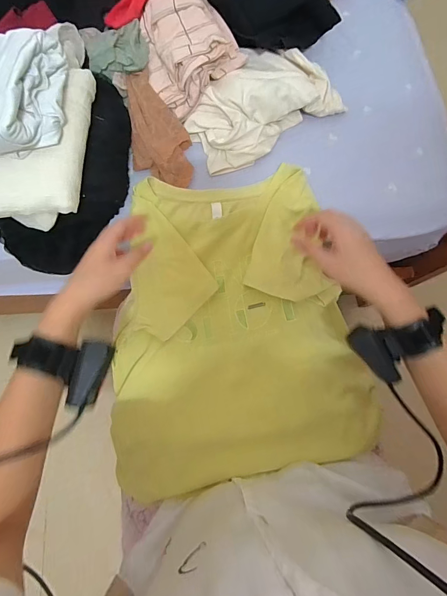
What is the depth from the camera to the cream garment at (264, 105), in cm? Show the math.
Opposite edges: (191, 139), (318, 66)
Physical size across the line of sight ≈ 24.6 cm
Apparent size = √((318 - 191)² + (139 - 66)²) = 146 px
Focal length ≈ 340 px
Depth = focal length · physical size / apparent size = 340 · 24.6 / 146 = 57.3 cm
